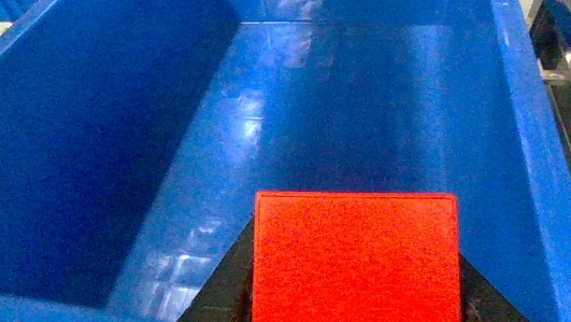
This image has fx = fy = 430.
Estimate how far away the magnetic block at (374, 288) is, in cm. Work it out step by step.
Physical size ~ 3.4 cm
Edge pixels: (252, 288), (460, 288)
Size in the image = 460 - 252 = 208 px
Depth = focal length * physical size / size in the image = 430 * 3.4 / 208 = 7.0 cm
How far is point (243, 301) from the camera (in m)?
0.070
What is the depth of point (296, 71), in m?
0.523
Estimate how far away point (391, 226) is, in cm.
7.2
